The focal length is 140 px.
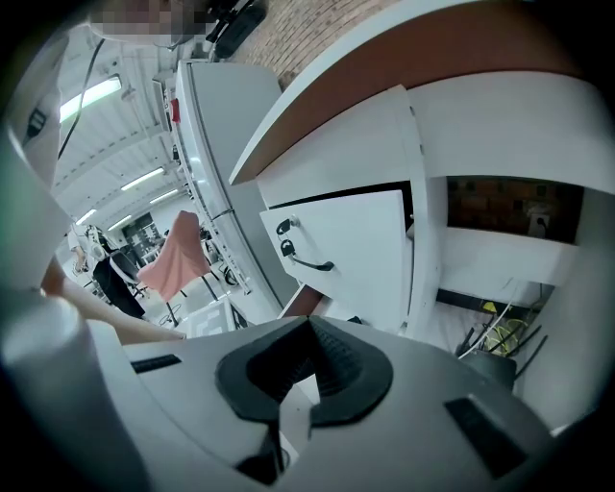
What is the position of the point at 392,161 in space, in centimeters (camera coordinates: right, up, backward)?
(6.9, 6.9, -10.1)

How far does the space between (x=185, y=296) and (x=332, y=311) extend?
231.9cm

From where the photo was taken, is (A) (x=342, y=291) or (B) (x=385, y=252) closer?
(B) (x=385, y=252)

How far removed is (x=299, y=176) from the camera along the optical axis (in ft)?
0.645

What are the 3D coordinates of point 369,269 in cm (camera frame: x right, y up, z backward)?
(6.7, -2.6, -15.4)

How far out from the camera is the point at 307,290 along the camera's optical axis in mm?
431

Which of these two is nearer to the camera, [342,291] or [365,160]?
[365,160]

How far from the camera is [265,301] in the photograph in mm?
762

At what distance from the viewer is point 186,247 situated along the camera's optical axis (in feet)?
3.384

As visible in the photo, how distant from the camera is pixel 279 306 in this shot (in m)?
0.796

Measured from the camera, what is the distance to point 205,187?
635 mm

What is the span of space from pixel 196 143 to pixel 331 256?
702 millimetres

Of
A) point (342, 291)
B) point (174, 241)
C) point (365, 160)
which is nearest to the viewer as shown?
point (365, 160)

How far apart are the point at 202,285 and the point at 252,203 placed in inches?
73.62

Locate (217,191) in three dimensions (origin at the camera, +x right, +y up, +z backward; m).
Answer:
(-0.386, 0.228, -0.532)

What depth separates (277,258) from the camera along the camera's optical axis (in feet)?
2.457

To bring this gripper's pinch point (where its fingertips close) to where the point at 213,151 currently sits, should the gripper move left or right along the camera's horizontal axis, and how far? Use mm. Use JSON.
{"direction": "left", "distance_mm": 393}

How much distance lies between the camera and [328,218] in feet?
0.550

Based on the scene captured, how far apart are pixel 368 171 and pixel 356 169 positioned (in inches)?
0.50

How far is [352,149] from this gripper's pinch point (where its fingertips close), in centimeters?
15.3

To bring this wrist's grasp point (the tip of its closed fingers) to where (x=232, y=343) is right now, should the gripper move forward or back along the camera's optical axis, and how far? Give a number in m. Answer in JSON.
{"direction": "back", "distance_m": 0.051}

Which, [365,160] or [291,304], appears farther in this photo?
[291,304]

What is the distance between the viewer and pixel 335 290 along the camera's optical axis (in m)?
0.230

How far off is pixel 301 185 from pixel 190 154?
2.845ft

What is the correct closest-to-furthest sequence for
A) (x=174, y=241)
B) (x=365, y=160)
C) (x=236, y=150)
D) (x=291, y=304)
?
(x=365, y=160)
(x=291, y=304)
(x=236, y=150)
(x=174, y=241)

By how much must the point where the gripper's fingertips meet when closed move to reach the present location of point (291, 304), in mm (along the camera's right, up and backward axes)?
(-44, -116, -296)
